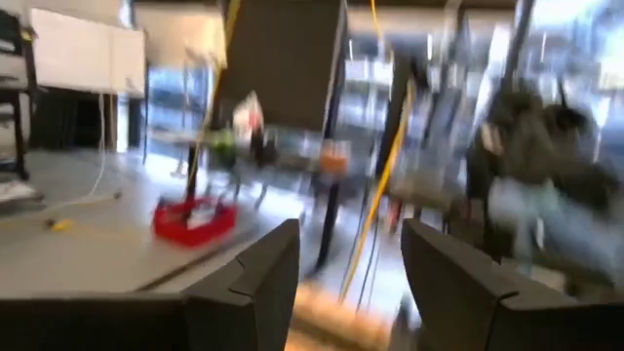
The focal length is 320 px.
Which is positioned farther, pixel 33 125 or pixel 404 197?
pixel 33 125

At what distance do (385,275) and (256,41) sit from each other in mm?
2691

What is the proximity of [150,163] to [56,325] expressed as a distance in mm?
4887

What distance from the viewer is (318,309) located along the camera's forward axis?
2.579ft

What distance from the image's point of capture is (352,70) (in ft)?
10.863

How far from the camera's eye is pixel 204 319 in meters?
0.040

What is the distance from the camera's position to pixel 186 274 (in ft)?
6.918

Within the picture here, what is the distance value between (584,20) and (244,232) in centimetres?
336.9

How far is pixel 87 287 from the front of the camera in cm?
178.7

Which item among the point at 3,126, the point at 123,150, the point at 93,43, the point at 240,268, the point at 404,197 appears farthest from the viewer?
the point at 123,150

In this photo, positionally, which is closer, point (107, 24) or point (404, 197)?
point (404, 197)

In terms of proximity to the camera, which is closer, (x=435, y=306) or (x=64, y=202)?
(x=435, y=306)

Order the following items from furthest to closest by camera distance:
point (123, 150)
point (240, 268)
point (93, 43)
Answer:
1. point (123, 150)
2. point (93, 43)
3. point (240, 268)

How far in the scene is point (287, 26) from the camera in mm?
3239

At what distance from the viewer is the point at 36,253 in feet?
6.555

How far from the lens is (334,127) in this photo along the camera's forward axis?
3.322 m

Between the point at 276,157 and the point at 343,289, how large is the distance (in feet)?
3.467

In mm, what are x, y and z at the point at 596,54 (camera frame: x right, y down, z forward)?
(2273, -1005, 2522)

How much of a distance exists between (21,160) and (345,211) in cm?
304.5

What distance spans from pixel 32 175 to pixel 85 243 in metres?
1.730

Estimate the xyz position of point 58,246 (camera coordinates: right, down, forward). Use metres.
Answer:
(-1.744, 0.461, 2.125)

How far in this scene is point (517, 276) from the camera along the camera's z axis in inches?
2.49

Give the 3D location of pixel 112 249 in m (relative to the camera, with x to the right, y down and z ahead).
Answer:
(-1.434, 0.501, 2.217)
